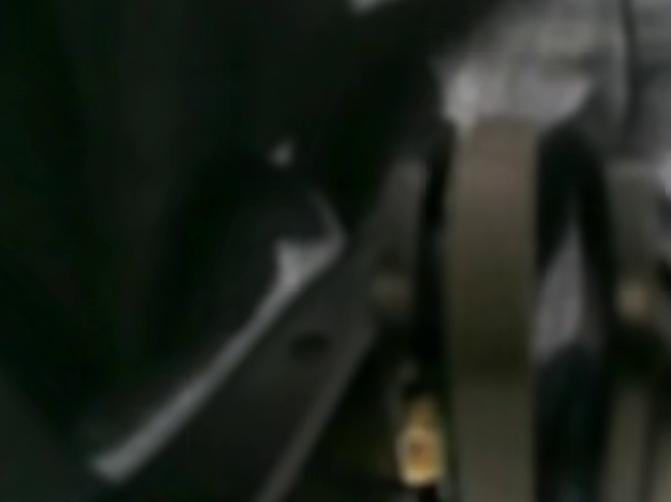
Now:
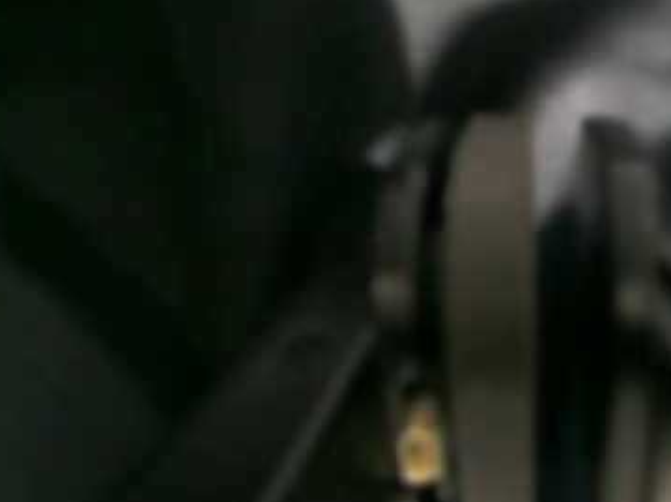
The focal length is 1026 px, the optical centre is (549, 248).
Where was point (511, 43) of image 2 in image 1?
[401, 39]
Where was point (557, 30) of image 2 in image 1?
[447, 25]
